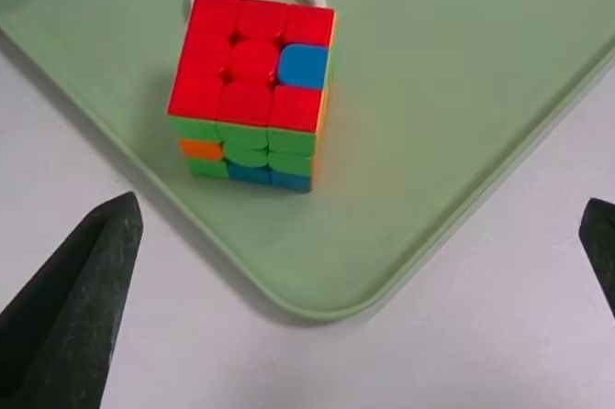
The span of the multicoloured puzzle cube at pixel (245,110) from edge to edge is 0.06 meters.
